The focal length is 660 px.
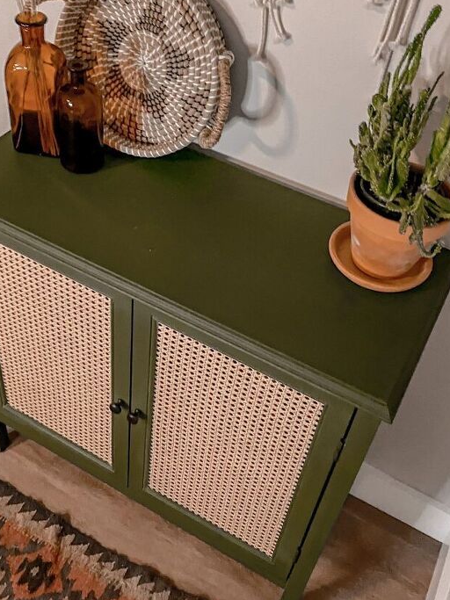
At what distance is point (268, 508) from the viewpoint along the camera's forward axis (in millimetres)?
1263

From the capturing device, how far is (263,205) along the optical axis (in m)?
1.22

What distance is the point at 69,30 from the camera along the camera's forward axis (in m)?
1.19

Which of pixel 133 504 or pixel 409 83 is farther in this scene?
pixel 133 504

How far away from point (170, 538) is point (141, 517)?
88 mm

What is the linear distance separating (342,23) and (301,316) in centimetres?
48

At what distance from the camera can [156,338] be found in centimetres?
112

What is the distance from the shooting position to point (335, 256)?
1.12m

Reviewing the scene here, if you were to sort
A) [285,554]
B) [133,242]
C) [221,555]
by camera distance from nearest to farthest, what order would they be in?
[133,242] → [285,554] → [221,555]

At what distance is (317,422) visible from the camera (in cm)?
106

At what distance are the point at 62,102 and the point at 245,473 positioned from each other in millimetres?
757

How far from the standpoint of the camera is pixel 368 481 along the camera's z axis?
66.4 inches

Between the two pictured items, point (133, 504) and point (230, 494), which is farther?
point (133, 504)

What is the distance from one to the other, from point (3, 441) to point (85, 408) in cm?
44

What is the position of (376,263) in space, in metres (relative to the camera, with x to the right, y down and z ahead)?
(0.24, -0.06, 1.06)

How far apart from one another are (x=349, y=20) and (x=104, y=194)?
514 millimetres

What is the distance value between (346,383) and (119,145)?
0.64m

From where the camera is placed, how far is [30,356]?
1.35 metres

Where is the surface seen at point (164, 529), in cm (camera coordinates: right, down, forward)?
(-15, 56, 162)

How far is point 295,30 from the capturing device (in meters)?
1.09

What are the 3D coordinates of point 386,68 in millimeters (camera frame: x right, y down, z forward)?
(261, -375, 1053)

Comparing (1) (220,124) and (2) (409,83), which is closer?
(2) (409,83)

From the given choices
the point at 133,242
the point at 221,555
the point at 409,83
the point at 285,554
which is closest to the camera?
the point at 409,83
